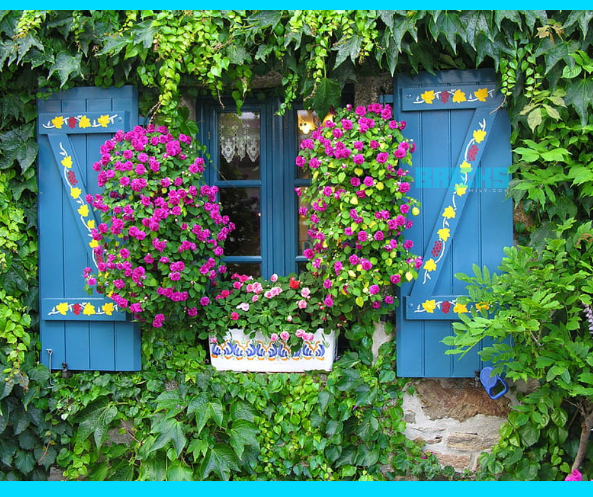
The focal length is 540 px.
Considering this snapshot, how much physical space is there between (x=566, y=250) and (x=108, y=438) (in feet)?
8.59

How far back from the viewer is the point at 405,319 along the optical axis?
2908 millimetres

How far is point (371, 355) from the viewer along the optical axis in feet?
9.77

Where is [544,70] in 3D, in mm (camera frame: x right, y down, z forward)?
(1245, -891, 2713)

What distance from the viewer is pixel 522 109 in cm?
275

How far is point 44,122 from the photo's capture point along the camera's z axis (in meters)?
3.04

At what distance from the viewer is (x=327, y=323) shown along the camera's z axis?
2.92 meters

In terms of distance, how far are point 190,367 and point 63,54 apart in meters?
1.85

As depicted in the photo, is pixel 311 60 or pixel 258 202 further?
pixel 258 202

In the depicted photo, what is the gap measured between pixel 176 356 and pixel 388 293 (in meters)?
1.25

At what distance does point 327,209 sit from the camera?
280 centimetres

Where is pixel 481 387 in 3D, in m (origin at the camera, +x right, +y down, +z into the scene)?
(1.01, 0.76, 2.97)

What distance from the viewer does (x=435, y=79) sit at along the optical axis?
2883 millimetres

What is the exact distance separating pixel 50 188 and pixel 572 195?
2.83 meters

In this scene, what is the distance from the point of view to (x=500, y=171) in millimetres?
2879

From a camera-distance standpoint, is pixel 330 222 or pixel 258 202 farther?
pixel 258 202

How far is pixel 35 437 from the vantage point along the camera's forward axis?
2998mm

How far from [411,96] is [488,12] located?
0.54 m

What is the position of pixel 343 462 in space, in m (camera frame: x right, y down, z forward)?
(0.25, 1.12, 2.84)

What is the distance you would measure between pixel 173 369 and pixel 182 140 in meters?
1.29
